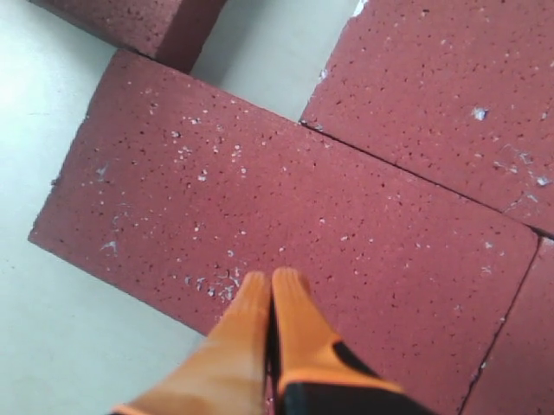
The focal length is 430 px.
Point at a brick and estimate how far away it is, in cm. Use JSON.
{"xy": [187, 189], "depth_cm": 22.6}
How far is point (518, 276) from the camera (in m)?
0.201
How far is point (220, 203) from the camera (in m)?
0.224
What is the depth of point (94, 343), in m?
0.281
